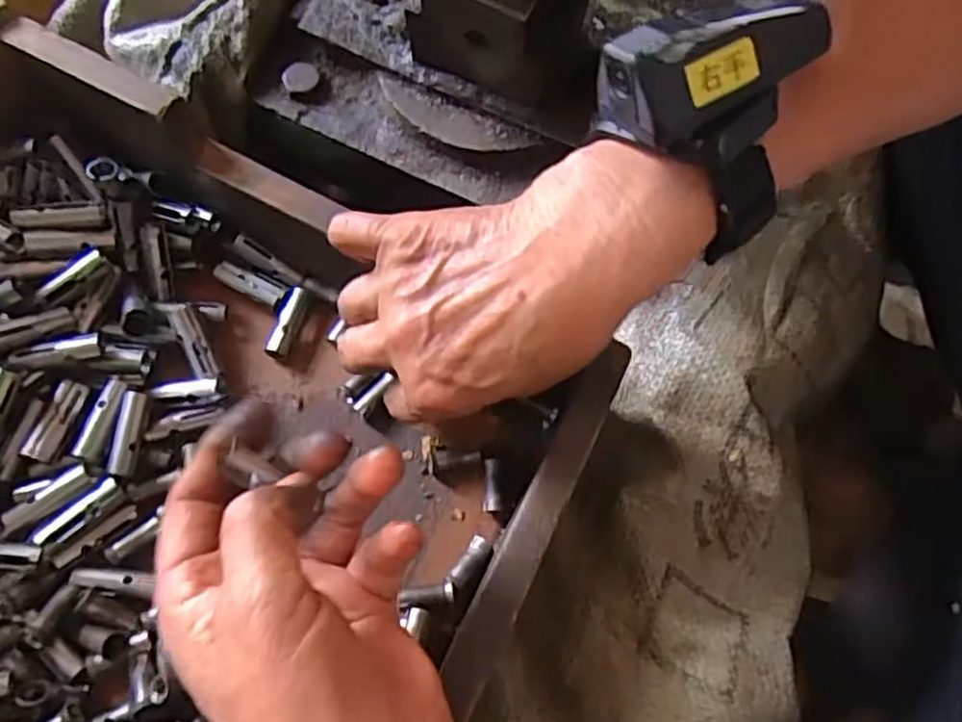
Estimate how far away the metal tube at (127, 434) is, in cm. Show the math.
Opposite edges: (138, 392), (117, 477)
Actual span: about 3.9 cm
Apparent span = sqrt((138 - 117)^2 + (477 - 392)^2) = 88 px
Focal length: about 730 px
Depth = focal length * actual span / apparent span = 730 * 3.9 / 88 = 32.4 cm
